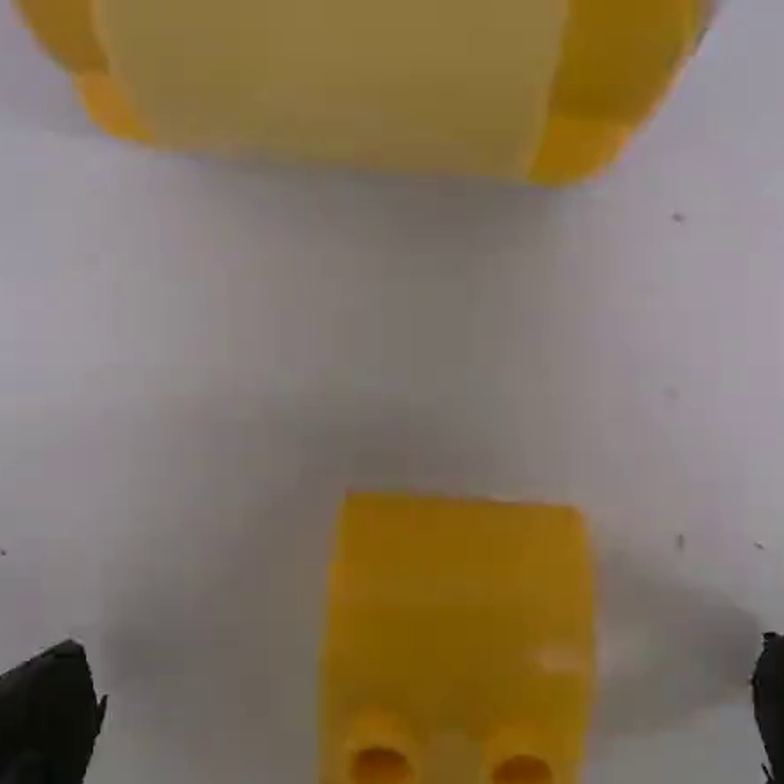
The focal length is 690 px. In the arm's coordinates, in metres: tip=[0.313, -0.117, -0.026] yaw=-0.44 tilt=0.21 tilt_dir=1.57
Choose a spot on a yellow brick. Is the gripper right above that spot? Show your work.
Yellow brick: at (461, 616)
Spot straight below the gripper: (428, 677)
Error right in the picture ≈ 0.005 m
Error up in the picture ≈ 0.020 m
Picture right, in the arm's axes = (cos(yaw), sin(yaw)) = (cos(-0.44), sin(-0.44)) = (0.905, -0.426)
Picture up, in the arm's axes = (-sin(yaw), cos(yaw)) = (0.426, 0.905)
Move = error right × picture right + error up × picture up = 0.005 × (0.905, -0.426) + 0.020 × (0.426, 0.905) = (0.013, 0.016) m
New position = tip + move = (0.313, -0.117) + (0.013, 0.016) = (0.326, -0.101) m
Length of the move = √(0.013² + 0.016²) = 0.021 m
Lined up (within 0.02 m)? 0.021 ≥ 0.02, so no
